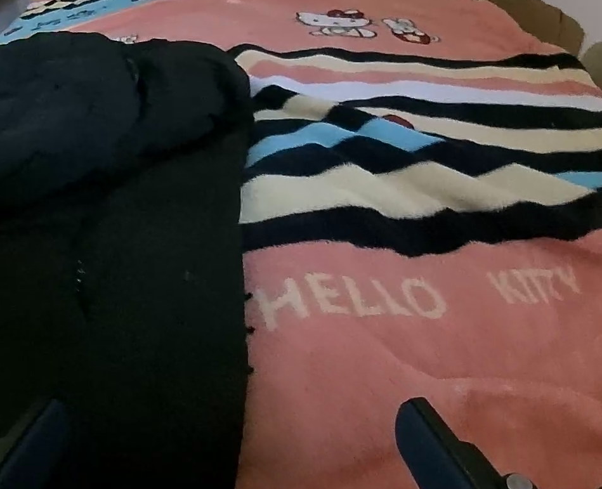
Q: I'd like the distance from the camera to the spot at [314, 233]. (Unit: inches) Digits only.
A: 9.6
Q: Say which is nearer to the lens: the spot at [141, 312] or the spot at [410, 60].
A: spot at [141, 312]
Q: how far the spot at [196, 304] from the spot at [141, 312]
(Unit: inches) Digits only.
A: 1.1
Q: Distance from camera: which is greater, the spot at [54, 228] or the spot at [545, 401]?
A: spot at [54, 228]
